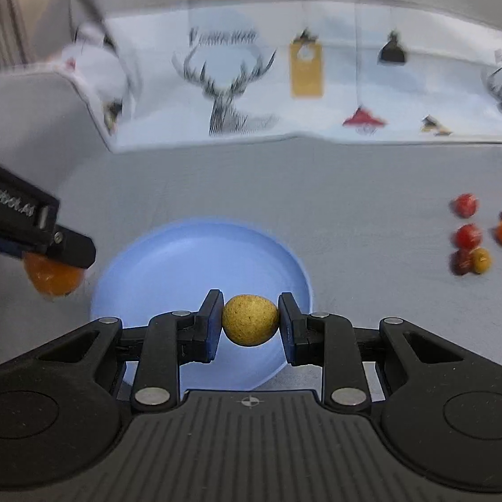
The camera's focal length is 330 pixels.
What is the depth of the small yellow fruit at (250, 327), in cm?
12.5
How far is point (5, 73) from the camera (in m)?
0.422
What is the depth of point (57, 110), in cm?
40.6
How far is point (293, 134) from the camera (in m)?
0.529
